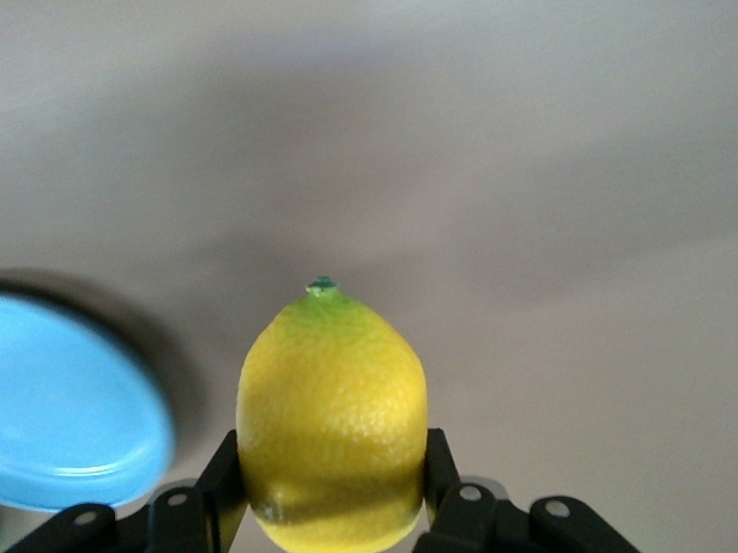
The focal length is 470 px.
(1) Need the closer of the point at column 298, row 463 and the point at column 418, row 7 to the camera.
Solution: The point at column 298, row 463.
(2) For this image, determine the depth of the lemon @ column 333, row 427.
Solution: 12.9 cm.
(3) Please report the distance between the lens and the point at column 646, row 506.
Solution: 38.4 cm.
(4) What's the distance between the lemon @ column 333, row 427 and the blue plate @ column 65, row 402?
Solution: 30.0 cm.
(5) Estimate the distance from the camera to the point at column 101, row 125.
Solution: 25.0 cm.
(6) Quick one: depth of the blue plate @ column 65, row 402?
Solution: 33.5 cm.
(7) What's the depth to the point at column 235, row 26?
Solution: 22.5 cm.
